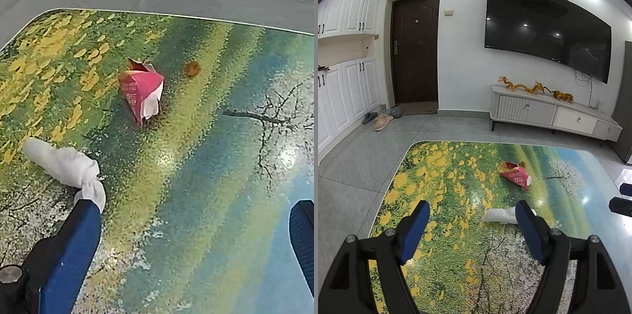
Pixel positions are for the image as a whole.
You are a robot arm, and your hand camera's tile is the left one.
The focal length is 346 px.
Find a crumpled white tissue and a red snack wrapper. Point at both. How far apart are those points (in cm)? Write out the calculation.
Crumpled white tissue: at (64, 163), depth ≈ 24.1 cm
Red snack wrapper: at (141, 92), depth ≈ 27.9 cm
Offset across the image ≈ 7.6 cm
Depth offset = 27.9 − 24.1 = 3.8 cm
Total distance = √(offset across the image² + depth offset²) = √(7.6² + 3.8²) = 8.5 cm
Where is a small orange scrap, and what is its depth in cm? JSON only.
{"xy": [193, 67], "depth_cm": 32.4}
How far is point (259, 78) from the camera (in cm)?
30.8
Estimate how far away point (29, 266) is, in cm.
7.6
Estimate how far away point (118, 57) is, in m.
0.357
